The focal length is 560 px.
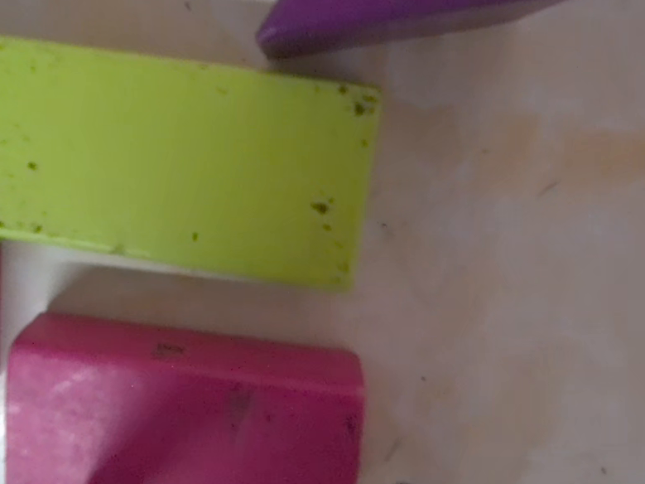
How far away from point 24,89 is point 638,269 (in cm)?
10.4

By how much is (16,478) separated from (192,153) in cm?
6.1

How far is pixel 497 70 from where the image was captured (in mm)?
96

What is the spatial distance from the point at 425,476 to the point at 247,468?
37 mm

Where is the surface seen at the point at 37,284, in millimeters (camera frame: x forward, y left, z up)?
(99, 54, -8)

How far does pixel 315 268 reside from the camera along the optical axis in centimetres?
8.5

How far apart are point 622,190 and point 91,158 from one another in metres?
0.086

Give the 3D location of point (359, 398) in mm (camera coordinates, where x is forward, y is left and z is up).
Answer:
(91, -5, -23)

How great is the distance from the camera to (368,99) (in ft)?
0.265

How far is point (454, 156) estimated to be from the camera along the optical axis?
0.322 feet

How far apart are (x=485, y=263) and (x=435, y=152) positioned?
0.066ft

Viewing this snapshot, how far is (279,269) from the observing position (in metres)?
0.085

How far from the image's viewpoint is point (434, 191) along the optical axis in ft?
0.325

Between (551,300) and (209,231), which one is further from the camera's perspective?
(551,300)

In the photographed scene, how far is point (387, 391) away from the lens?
0.106m

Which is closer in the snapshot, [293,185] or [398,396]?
[293,185]

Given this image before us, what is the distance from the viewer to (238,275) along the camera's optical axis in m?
0.085

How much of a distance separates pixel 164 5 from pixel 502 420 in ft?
0.298

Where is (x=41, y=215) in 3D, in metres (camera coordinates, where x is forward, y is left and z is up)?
(0.081, 0.044, 0.004)

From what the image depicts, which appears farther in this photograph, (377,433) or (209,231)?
(377,433)

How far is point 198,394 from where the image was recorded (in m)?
0.089
